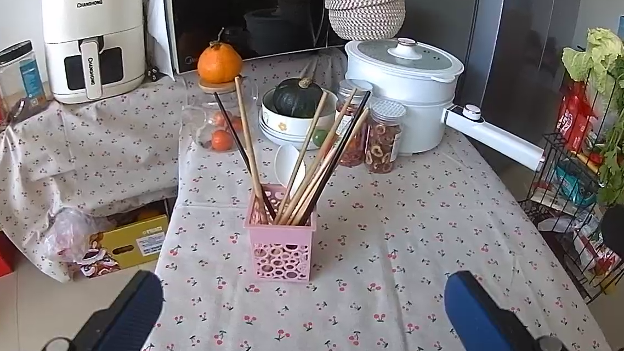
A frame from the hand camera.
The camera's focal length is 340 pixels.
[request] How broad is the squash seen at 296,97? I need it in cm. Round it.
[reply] Looks like 9 centimeters.
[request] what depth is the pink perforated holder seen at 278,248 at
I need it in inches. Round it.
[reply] I'd estimate 15 inches.
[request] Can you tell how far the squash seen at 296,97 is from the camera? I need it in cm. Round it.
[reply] 61 centimeters.
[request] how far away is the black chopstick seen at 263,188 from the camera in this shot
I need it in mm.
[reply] 407 millimeters from the camera.
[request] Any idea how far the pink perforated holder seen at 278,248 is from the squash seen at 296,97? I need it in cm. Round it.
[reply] I'd say 33 centimeters.
